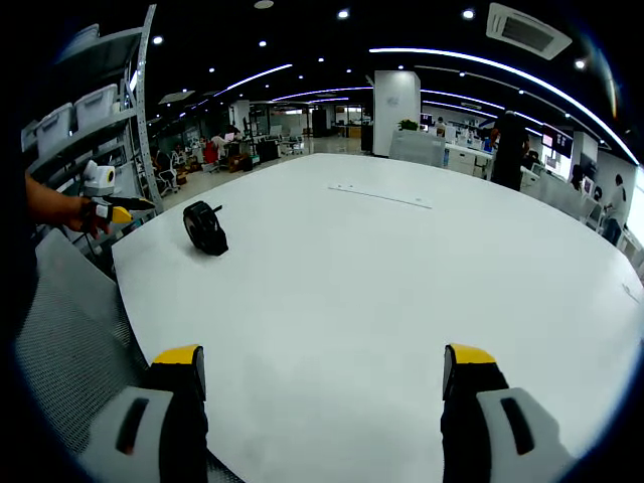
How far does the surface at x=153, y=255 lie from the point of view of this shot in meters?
0.349m

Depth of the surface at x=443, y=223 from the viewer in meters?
0.406m

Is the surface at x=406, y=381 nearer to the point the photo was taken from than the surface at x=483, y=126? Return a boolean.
true

